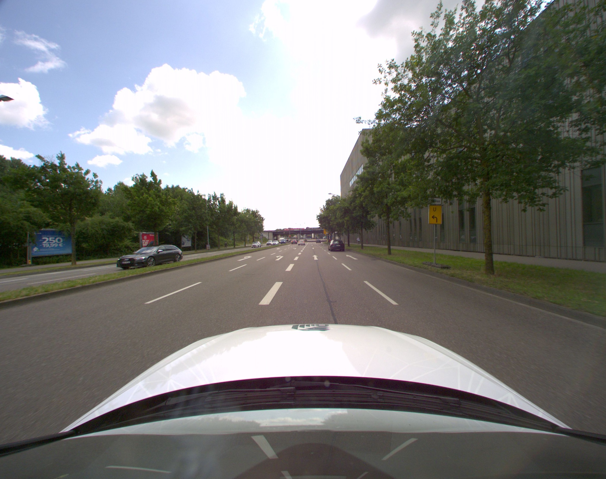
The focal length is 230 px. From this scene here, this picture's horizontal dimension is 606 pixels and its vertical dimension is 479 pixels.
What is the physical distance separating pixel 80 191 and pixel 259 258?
1514 centimetres

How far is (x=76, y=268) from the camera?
17468mm

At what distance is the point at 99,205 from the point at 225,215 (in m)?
26.0

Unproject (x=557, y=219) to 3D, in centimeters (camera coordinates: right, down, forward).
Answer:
(1334, -98, 1212)

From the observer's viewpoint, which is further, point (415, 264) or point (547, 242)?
point (547, 242)

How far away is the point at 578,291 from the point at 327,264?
9754 millimetres

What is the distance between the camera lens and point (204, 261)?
49.8 ft

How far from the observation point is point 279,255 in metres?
20.9

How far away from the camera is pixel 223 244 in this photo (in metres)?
66.3

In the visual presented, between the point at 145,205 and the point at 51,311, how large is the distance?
85.8 feet

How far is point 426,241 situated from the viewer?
85.0 feet

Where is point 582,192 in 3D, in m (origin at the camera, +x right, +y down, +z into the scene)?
(13.30, -2.16, 10.97)

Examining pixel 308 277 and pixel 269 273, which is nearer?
pixel 308 277

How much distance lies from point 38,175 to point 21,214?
27.1ft

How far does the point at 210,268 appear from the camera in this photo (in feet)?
41.1

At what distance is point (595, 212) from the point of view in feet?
35.7

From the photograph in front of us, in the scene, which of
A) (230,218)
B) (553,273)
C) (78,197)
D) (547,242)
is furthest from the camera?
(230,218)

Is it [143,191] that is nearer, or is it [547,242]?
[547,242]

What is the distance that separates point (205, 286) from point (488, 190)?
10.4 meters

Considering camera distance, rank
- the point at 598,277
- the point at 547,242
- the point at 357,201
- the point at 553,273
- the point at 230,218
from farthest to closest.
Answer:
the point at 230,218, the point at 357,201, the point at 547,242, the point at 553,273, the point at 598,277

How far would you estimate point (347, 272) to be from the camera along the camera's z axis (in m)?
10.3

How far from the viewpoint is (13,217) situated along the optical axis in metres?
20.0

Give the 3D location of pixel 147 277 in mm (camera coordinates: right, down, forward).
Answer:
(-6605, 1625, 9375)
